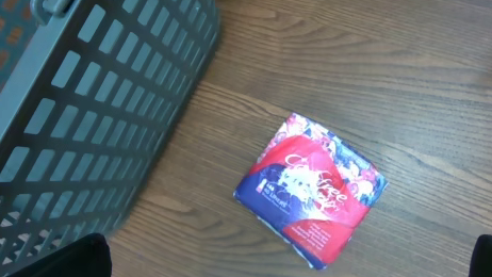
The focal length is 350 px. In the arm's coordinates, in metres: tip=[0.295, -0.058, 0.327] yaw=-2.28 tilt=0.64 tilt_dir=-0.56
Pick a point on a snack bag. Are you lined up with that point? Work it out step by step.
Snack bag: at (310, 189)
Spot straight below the gripper: (312, 208)
Error right in the image ≈ -0.003 m
Error up in the image ≈ 0.020 m
Image right, in the arm's axes = (cos(yaw), sin(yaw)) = (cos(-2.28), sin(-2.28)) = (-0.651, -0.759)
Image up, in the arm's axes = (-sin(yaw), cos(yaw)) = (0.759, -0.651)
Move = error right × image right + error up × image up = -0.003 × (-0.651, -0.759) + 0.020 × (0.759, -0.651) = (0.017, -0.011) m
Target = tip + move = (0.295, -0.058) + (0.017, -0.011) = (0.312, -0.069) m
Distance to move = √(0.017² + (-0.011)²) = 0.02025 m
Lined up (within 0.02 m)? 0.02025 ≥ 0.02, so no
